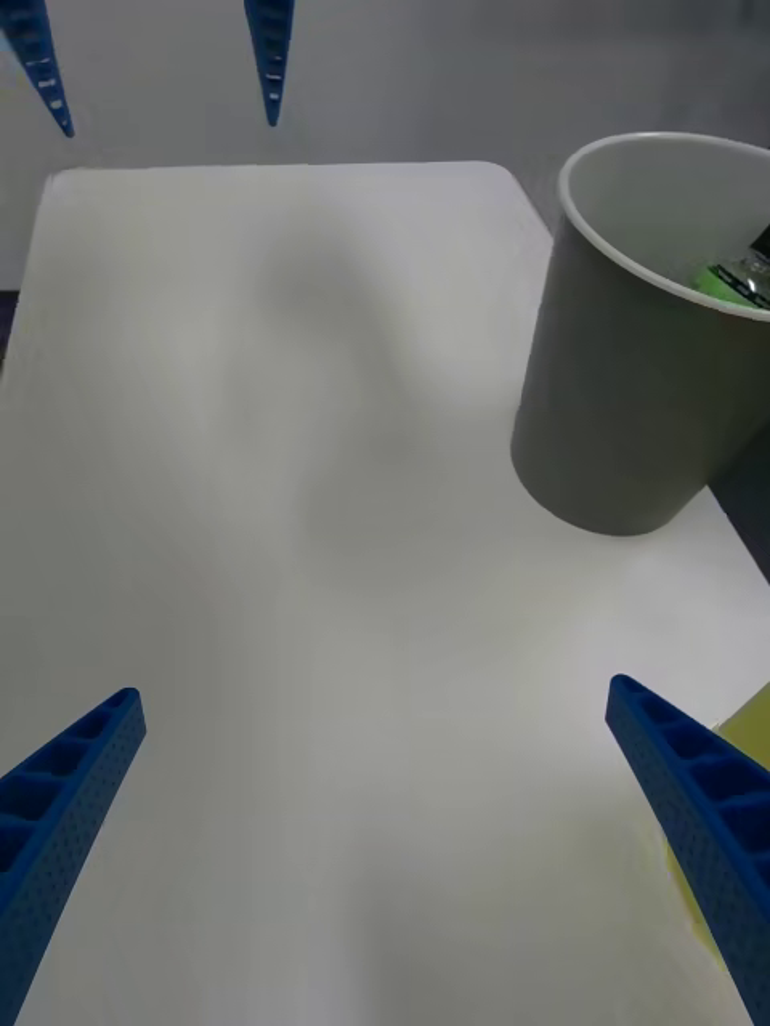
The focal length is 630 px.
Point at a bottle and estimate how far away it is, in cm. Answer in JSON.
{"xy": [730, 276], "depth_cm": 43.5}
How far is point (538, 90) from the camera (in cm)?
162.7
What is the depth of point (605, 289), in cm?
35.1
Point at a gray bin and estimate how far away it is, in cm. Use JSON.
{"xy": [618, 419], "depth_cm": 40.6}
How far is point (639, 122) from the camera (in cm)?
175.9
